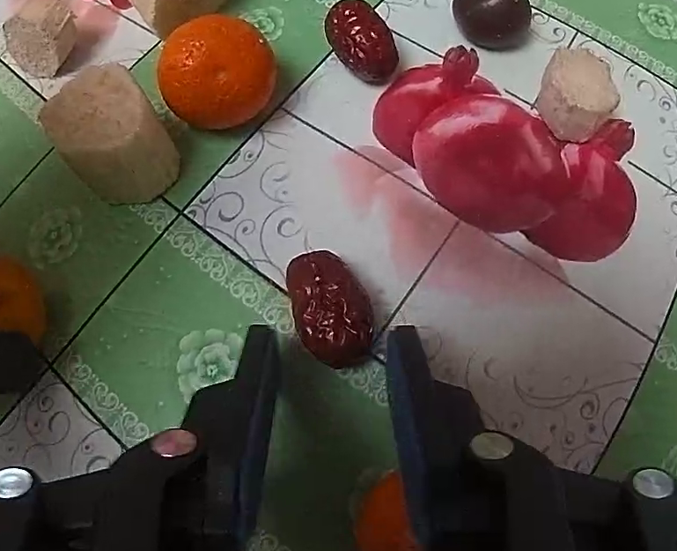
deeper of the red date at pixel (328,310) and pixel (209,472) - The red date at pixel (328,310).
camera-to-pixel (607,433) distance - 0.126m.
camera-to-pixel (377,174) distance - 0.155m.
